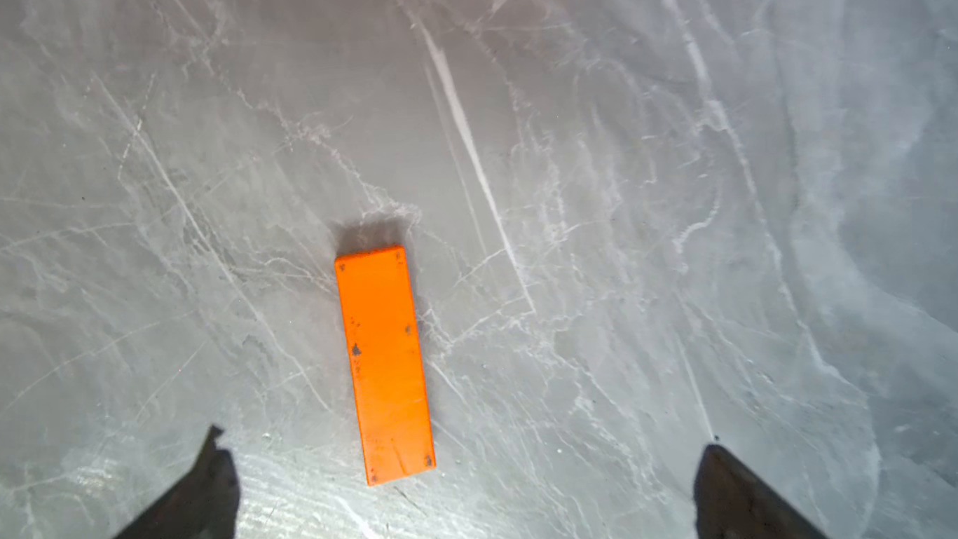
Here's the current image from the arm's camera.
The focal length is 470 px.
(1) What's the overall length of the orange block in cm?
Solution: 9.0 cm
(2) Range to the orange block in cm?
Solution: 19.5 cm
(3) Do you know how wide the orange block is in cm?
Solution: 2.9 cm
